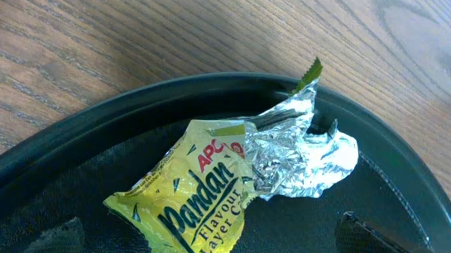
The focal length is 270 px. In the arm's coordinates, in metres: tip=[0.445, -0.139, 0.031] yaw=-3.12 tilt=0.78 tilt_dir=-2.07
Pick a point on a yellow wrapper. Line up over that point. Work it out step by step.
Yellow wrapper: pixel (196, 200)
Spot straight below the gripper: (202, 227)
Gap right in the picture ≈ -0.003 m
Gap up in the picture ≈ 0.010 m
Picture right, in the arm's axes = (cos(yaw), sin(yaw)) = (cos(-3.12), sin(-3.12)) = (-1.000, -0.022)
Picture up, in the arm's axes = (-sin(yaw), cos(yaw)) = (0.022, -1.000)
Move = gap right × picture right + gap up × picture up = -0.003 × (-1.000, -0.022) + 0.010 × (0.022, -1.000) = (0.003, -0.010) m
Target = tip + move = (0.445, -0.139) + (0.003, -0.010) = (0.448, -0.149) m
Length of the move = √(0.003² + (-0.010)²) = 0.010 m
Lined up already (within 0.02 m)? 0.010 < 0.02, so yes
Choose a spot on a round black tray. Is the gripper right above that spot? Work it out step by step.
Round black tray: pixel (19, 174)
Spot straight below the gripper: (202, 227)
Gap right in the picture ≈ -0.062 m
Gap up in the picture ≈ 0.018 m
Picture right, in the arm's axes = (cos(yaw), sin(yaw)) = (cos(-3.12), sin(-3.12)) = (-1.000, -0.022)
Picture up, in the arm's axes = (-sin(yaw), cos(yaw)) = (0.022, -1.000)
Move = gap right × picture right + gap up × picture up = -0.062 × (-1.000, -0.022) + 0.018 × (0.022, -1.000) = (0.062, -0.017) m
Target = tip + move = (0.445, -0.139) + (0.062, -0.017) = (0.507, -0.156) m
Length of the move = √(0.062² + (-0.017)²) = 0.064 m
Lined up (within 0.02 m)? 0.064 ≥ 0.02, so no
